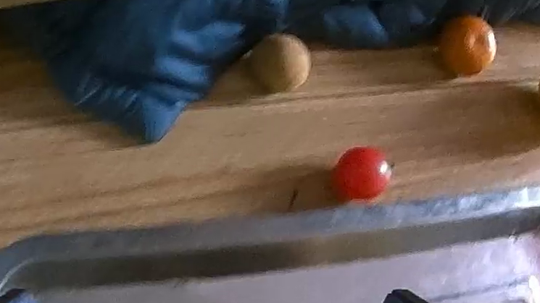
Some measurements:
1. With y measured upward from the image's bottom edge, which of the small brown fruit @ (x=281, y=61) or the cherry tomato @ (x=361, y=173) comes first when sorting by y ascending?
the cherry tomato
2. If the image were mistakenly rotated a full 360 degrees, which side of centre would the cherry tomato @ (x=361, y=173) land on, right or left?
right
